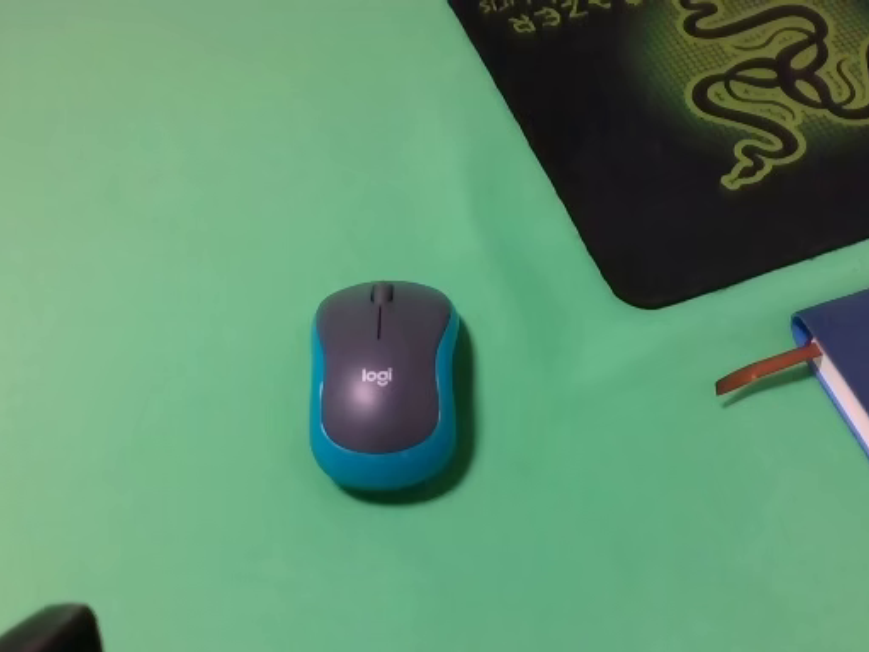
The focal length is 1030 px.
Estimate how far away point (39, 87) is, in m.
0.519
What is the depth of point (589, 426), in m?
0.410
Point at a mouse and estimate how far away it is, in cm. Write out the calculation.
Pixel: (383, 404)
Edges: (312, 385), (453, 387)
Size in pixels = sqrt((453 - 312)^2 + (387 - 385)^2) = 141 px
Physical size ≈ 5.3 cm
Depth = focal length * physical size / size in pixels = 1030 * 5.3 / 141 = 38.7 cm
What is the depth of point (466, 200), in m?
0.475
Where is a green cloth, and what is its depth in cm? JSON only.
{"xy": [670, 605], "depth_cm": 37.0}
